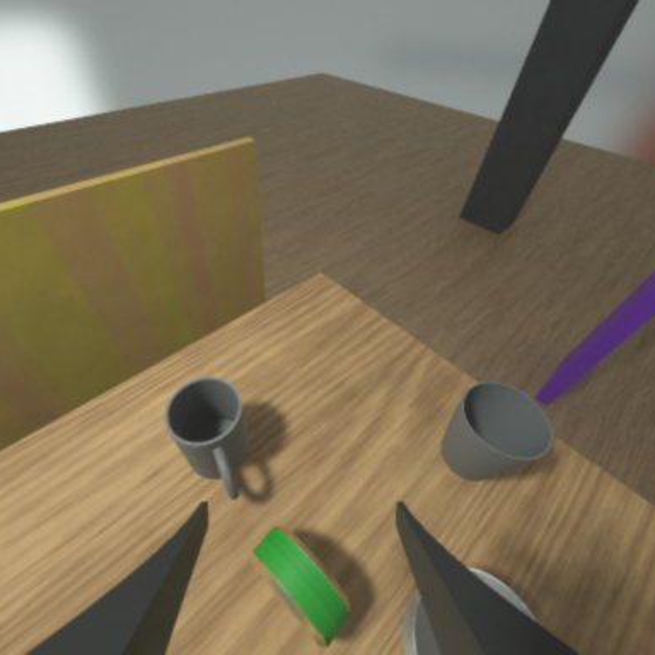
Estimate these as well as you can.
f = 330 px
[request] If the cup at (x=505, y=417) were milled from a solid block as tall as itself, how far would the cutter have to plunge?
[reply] 0.090m.
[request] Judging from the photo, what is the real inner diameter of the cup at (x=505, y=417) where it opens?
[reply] 0.078m.
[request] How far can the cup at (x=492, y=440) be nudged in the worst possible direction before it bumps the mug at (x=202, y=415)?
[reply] 0.214m.
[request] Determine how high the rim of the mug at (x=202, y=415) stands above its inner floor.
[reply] 0.086m.
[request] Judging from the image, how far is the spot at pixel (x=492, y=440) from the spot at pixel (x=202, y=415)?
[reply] 0.338m.
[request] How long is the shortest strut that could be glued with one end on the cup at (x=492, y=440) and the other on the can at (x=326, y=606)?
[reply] 0.170m.
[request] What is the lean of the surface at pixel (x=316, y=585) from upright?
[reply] 73 degrees.
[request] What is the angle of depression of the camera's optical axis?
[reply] 48 degrees.
